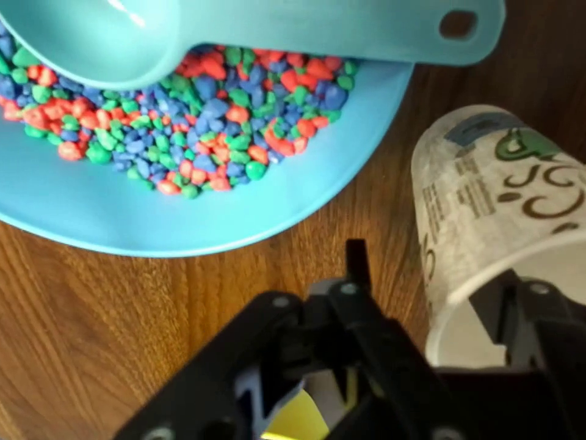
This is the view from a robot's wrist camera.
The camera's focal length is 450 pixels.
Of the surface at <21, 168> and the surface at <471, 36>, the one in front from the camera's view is the surface at <471, 36>.
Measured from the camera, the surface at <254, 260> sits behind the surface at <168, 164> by 8.2 cm.
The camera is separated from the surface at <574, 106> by 20.3 cm.
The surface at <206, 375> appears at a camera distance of 9.3 cm.
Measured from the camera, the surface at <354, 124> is 15.4 cm away.
